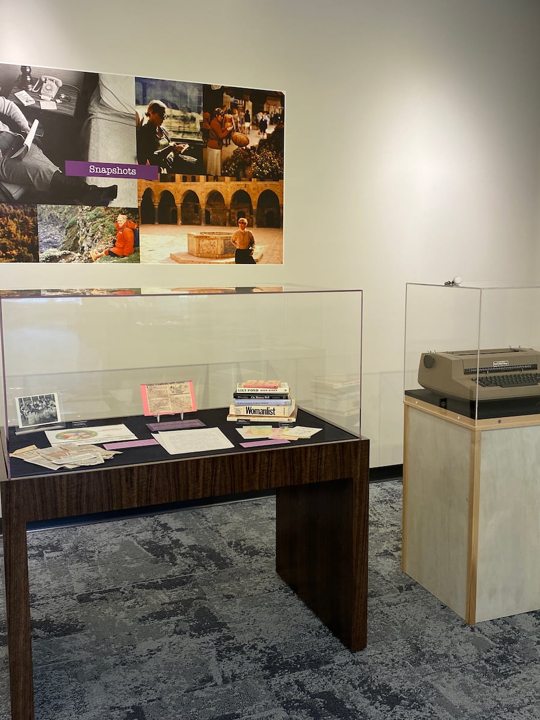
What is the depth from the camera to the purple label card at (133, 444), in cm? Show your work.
Opposite edges: (104, 448), (156, 441)
True size parallel to the image plane ≈ 17.3 cm
Apparent size = √((156 - 104)² + (448 - 441)²) = 52 px
Focal length ≈ 700 px
Distance = focal length · true size / apparent size = 700 · 17.3 / 52 = 232.9 cm
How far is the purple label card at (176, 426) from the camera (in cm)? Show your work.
Opposite edges: (148, 428), (203, 423)
True size parallel to the image plane ≈ 20.0 cm
Apparent size = √((203 - 148)² + (428 - 423)²) = 55 px
Distance = focal length · true size / apparent size = 700 · 20.0 / 55 = 254.5 cm
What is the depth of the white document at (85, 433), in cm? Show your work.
Opposite edges: (47, 438), (132, 431)
True size parallel to the image plane ≈ 28.2 cm
Apparent size = √((132 - 47)² + (438 - 431)²) = 85 px
Distance = focal length · true size / apparent size = 700 · 28.2 / 85 = 232.2 cm
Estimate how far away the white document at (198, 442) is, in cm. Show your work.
Opposite edges: (153, 434), (234, 446)
True size parallel to the image plane ≈ 27.2 cm
Apparent size = √((234 - 153)² + (446 - 434)²) = 82 px
Distance = focal length · true size / apparent size = 700 · 27.2 / 82 = 232.2 cm
